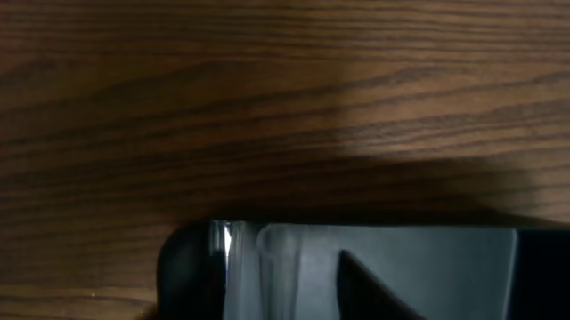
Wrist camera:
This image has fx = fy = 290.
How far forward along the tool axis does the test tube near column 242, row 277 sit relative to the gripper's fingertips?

about 3.7 centimetres

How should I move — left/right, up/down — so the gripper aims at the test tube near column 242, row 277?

2.1 centimetres to the left, then 4.7 centimetres down

